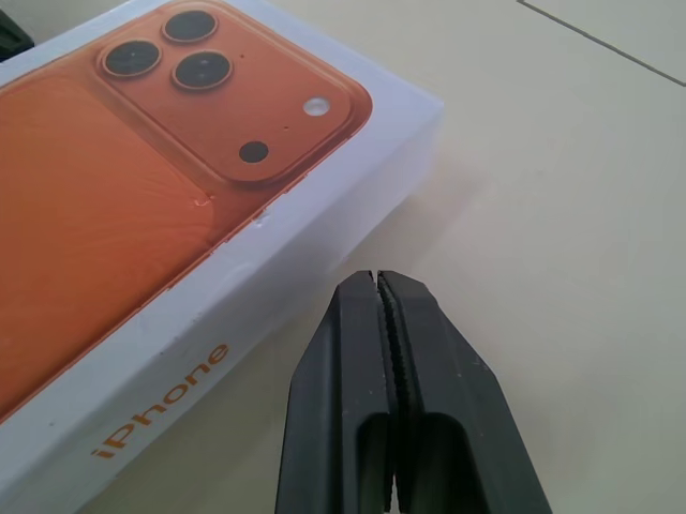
point (x=137, y=345) depth estimate - 7.8 cm
point (x=149, y=441) camera distance - 8.9 cm
closer: point (x=639, y=79) or point (x=140, y=260) - point (x=140, y=260)
range to point (x=373, y=336) - 6.8 cm
